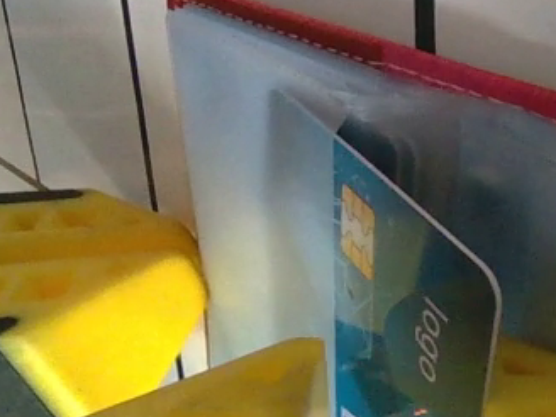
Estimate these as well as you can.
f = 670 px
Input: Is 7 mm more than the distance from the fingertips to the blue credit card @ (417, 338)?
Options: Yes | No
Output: No
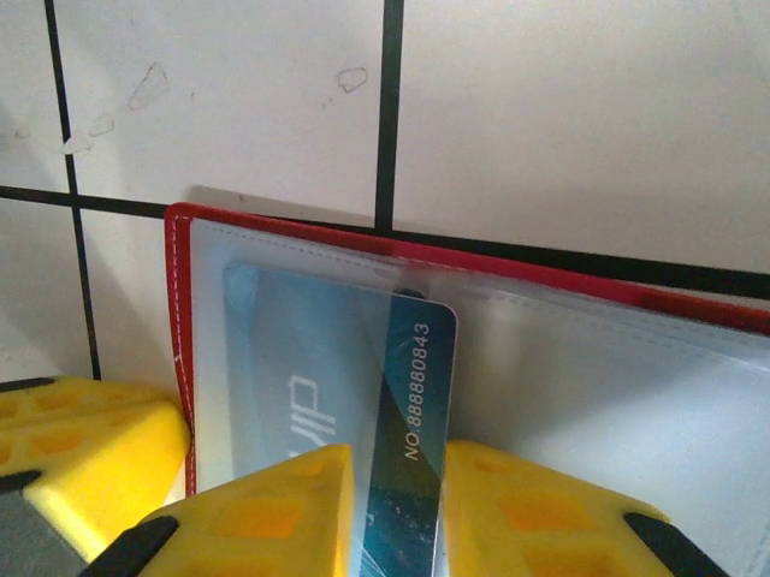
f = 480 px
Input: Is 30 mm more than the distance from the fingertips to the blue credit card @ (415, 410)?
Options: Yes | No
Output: Yes
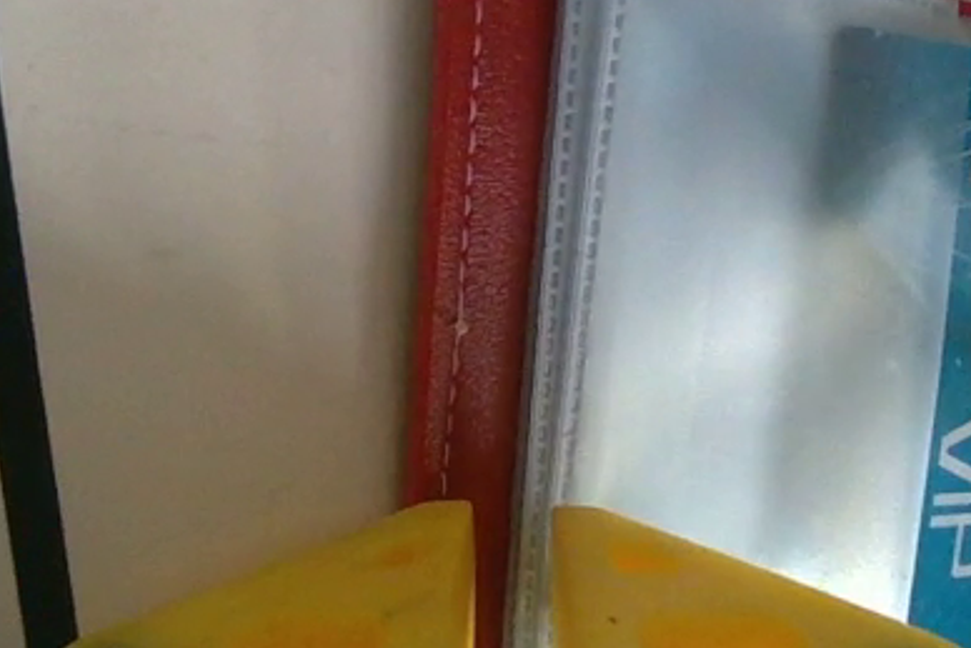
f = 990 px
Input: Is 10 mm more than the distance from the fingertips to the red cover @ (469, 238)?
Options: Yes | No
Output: No
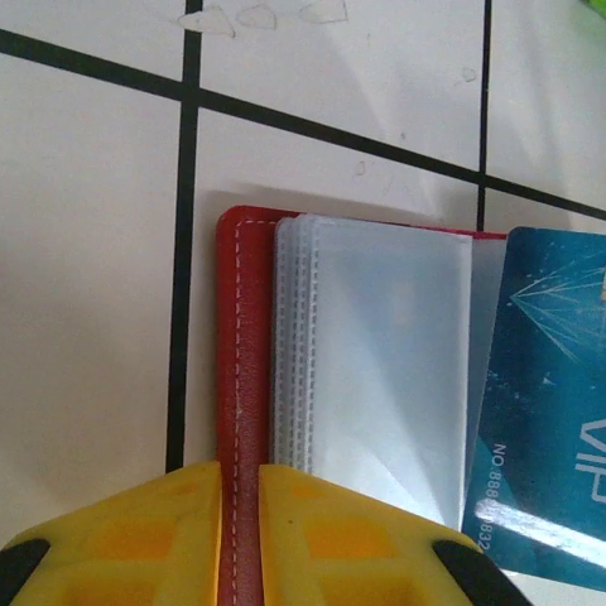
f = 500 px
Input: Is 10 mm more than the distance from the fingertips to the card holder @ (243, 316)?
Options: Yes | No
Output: No
